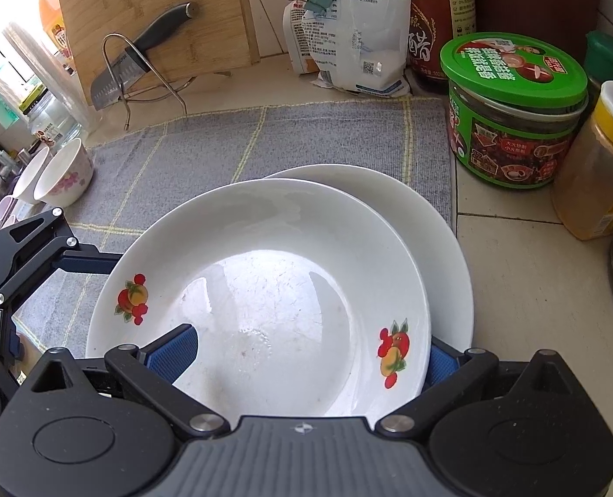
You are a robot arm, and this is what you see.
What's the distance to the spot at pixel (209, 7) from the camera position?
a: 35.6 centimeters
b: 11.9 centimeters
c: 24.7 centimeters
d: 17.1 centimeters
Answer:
c
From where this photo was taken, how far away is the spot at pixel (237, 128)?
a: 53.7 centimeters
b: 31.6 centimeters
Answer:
b
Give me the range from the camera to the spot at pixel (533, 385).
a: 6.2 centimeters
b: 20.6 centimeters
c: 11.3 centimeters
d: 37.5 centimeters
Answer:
a
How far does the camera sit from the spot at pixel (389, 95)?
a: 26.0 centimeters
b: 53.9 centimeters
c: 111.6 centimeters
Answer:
a
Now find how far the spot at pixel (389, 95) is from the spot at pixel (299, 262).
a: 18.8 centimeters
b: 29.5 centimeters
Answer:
a
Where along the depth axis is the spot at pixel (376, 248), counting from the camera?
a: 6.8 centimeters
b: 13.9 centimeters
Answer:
b
